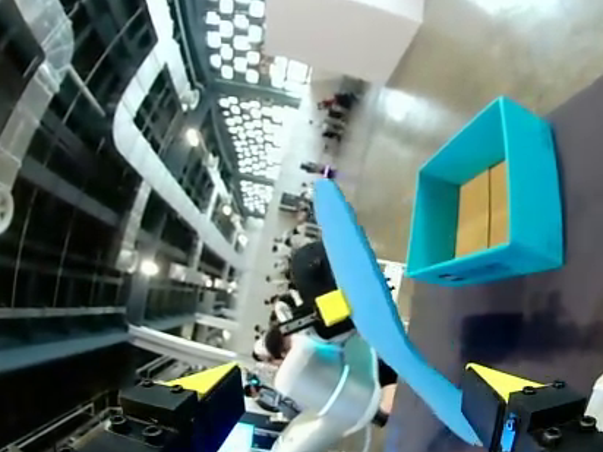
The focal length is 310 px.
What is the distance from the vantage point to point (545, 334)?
36.5 centimetres

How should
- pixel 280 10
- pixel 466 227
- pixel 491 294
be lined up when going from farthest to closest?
pixel 280 10 > pixel 466 227 > pixel 491 294

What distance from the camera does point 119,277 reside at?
6.264 meters

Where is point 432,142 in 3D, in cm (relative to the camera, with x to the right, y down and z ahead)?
(136.8, -92.9, 302.2)

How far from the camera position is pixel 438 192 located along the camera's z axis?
2.508ft

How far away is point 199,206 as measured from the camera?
337.62 inches

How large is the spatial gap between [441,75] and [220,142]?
6.793 meters

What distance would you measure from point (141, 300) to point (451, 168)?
773.1 cm

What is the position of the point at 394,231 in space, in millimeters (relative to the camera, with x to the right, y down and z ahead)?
(1120, 63, 3617)

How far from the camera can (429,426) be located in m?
0.607

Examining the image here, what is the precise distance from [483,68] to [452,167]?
7.392ft

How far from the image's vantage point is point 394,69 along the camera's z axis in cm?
555.7

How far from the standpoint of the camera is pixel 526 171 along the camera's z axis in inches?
15.74

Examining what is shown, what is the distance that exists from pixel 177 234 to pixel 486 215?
8.604 metres

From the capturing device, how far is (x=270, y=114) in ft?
26.633

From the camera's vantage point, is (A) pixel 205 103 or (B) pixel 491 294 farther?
(A) pixel 205 103

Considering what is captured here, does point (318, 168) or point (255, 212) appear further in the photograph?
point (255, 212)
